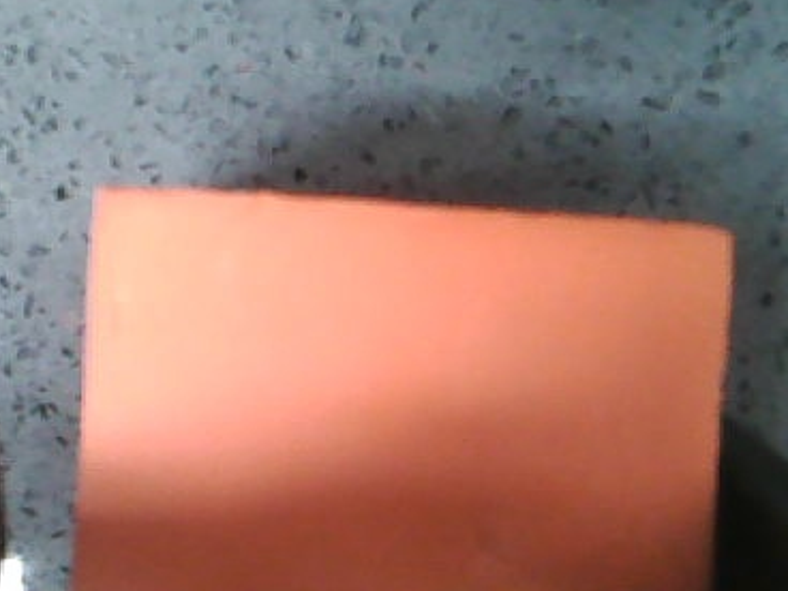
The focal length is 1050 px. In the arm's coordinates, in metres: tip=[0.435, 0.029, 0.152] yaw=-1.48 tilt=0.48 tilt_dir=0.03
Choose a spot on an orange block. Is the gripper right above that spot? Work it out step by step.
Orange block: pixel (399, 472)
Spot straight below the gripper: (345, 480)
Offset right in the image ≈ 0.004 m
Offset up in the image ≈ 0.004 m
Image right, in the arm's axes = (cos(yaw), sin(yaw)) = (cos(-1.48), sin(-1.48)) = (0.091, -0.996)
Image up, in the arm's axes = (-sin(yaw), cos(yaw)) = (0.996, 0.091)
Move = offset right × image right + offset up × image up = 0.004 × (0.091, -0.996) + 0.004 × (0.996, 0.091) = (0.004, -0.004) m
Goal = tip + move = (0.435, 0.029) + (0.004, -0.004) = (0.439, 0.025) m
Distance to move = √(0.004² + (-0.004)²) = 0.006 m
Lined up (within 0.02 m)? 0.006 < 0.02, so yes
